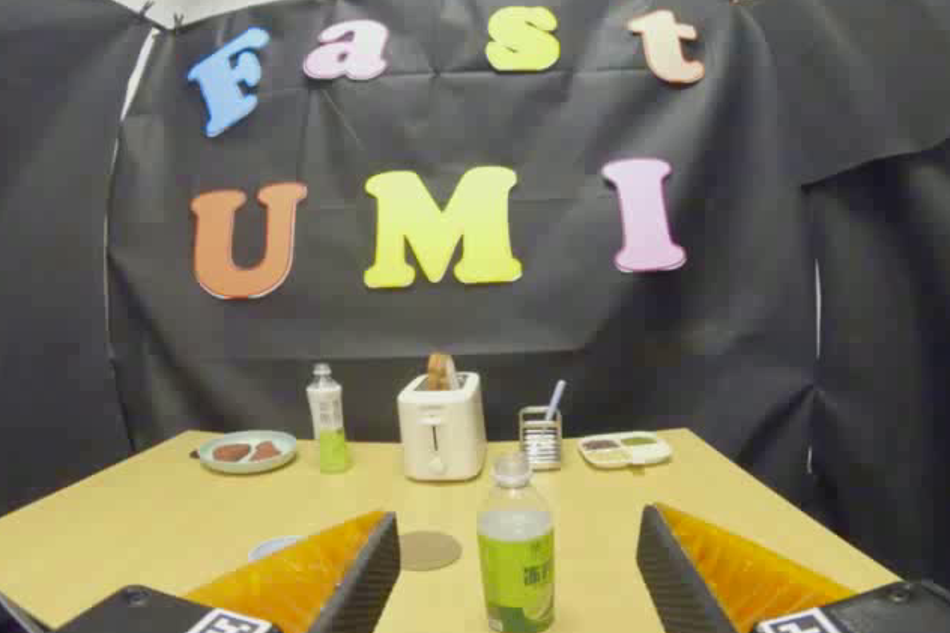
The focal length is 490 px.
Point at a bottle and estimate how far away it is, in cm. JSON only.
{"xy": [516, 514], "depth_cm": 32.2}
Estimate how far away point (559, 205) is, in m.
1.062
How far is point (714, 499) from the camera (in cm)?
59.7
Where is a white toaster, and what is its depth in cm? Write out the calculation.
Location: (442, 414)
Endpoints: (400, 431), (485, 424)
Span in pixels = √((485 − 400)² + (431 − 424)²) = 85 px
Physical span ≈ 13.6 cm
Distance from the camera = focal length × physical span / span in pixels = 490 × 13.6 / 85 = 78.4 cm
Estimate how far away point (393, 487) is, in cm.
70.8
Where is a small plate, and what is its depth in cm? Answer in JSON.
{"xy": [248, 439], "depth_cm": 84.6}
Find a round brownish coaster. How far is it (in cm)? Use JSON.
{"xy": [429, 549], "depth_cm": 50.6}
